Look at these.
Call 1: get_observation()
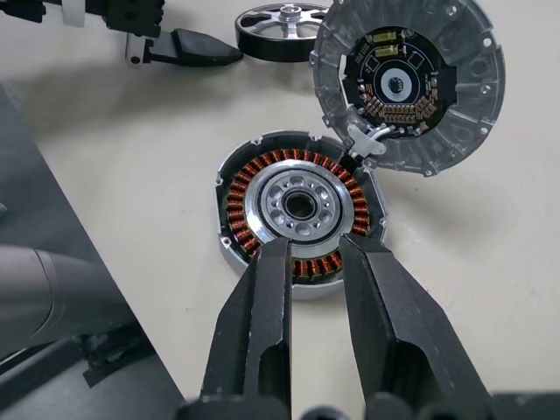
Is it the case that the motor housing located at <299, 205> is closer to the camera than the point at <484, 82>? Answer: no
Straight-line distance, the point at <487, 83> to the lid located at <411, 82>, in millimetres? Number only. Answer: 32
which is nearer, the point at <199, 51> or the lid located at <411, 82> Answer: lid located at <411, 82>
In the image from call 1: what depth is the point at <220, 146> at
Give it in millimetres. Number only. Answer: 221
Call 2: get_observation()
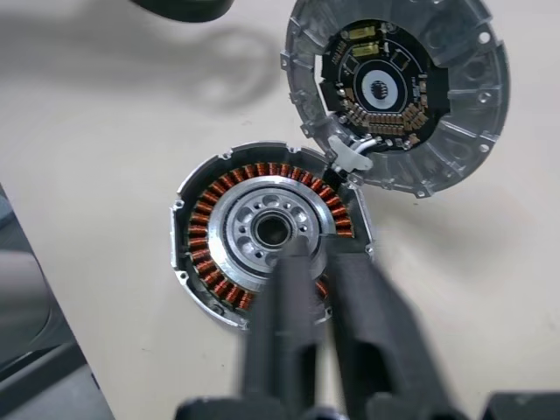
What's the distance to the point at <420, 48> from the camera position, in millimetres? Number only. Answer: 110
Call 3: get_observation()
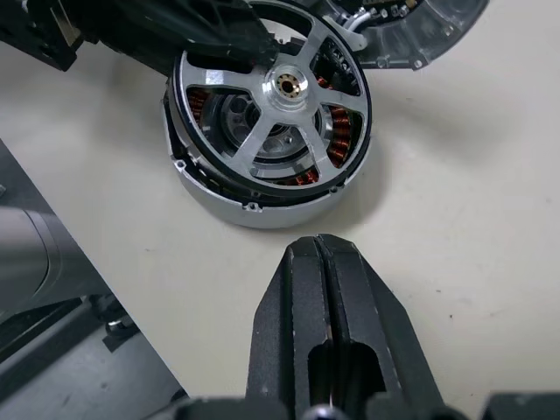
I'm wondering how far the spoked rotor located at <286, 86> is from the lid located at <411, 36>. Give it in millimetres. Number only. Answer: 51
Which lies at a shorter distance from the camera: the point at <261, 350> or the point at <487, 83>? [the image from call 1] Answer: point at <261, 350>
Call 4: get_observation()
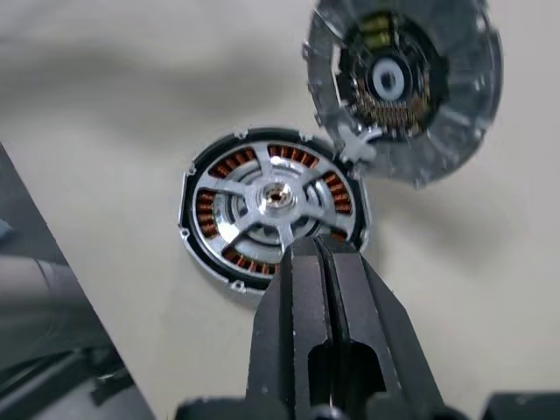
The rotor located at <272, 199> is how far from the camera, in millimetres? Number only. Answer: 171
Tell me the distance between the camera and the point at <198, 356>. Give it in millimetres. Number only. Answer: 149
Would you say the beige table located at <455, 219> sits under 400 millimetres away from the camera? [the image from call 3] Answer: yes
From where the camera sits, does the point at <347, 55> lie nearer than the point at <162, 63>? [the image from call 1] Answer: yes
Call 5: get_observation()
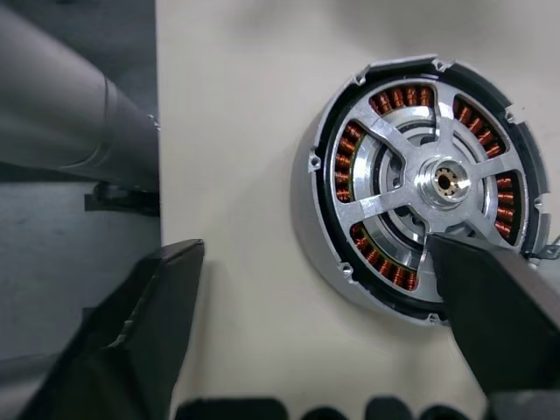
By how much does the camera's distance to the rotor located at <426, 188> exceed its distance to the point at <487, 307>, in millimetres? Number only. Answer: 22
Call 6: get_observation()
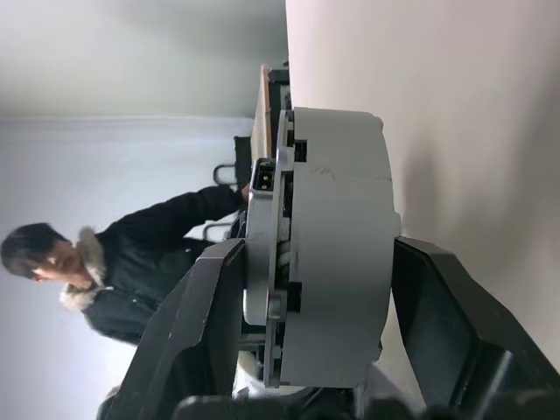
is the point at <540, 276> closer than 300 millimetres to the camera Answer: yes
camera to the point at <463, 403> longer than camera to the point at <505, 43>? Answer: no
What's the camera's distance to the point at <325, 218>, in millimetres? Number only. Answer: 88
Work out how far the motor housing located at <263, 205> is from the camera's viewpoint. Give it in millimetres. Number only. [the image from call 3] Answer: 137
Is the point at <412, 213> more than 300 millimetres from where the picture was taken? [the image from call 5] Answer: no
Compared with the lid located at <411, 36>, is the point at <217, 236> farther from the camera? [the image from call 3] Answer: yes
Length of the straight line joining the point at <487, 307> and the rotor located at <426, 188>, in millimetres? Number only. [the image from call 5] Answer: 35
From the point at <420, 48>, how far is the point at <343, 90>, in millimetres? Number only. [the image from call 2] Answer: 37
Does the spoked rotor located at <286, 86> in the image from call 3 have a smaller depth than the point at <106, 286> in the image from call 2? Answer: yes
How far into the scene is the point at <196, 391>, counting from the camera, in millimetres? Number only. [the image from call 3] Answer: 131
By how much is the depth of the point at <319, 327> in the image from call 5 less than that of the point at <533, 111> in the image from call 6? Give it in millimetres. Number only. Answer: 28
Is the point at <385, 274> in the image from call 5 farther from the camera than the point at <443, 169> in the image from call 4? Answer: no
